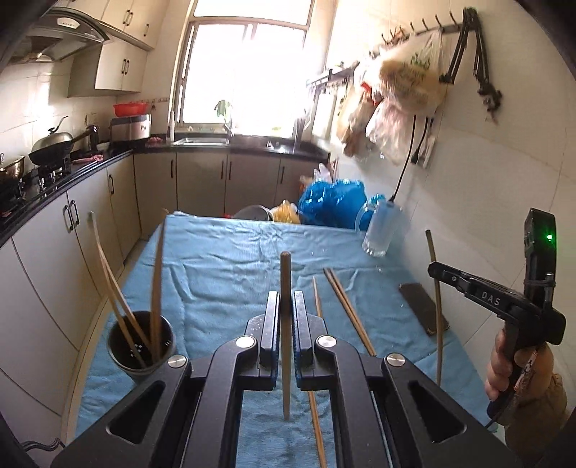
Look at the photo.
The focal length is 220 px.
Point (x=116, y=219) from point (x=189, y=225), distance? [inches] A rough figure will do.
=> roughly 40 in
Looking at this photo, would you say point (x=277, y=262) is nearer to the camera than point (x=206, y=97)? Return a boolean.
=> true
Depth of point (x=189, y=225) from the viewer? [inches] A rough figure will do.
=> I'd estimate 23 in.
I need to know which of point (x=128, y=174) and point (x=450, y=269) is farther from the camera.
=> Point (x=128, y=174) is more distant.
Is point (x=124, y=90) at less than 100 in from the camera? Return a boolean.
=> true
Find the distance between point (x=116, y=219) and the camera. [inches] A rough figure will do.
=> It's 45 in away.
